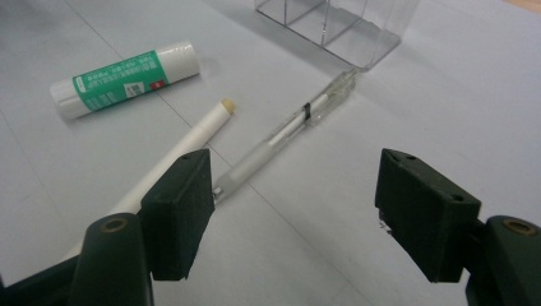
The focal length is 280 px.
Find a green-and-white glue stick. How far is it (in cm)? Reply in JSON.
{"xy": [121, 79], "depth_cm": 18.5}
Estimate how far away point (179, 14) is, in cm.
26.0
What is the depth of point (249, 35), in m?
0.24
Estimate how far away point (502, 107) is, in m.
0.20
